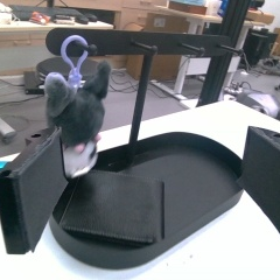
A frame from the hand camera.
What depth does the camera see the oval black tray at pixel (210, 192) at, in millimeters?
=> Around 362 millimeters.
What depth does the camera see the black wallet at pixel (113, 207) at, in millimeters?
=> Around 304 millimeters.
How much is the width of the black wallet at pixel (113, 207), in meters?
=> Around 0.113 meters across.
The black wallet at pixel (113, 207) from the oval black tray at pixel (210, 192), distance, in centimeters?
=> It's about 14.7 centimeters.
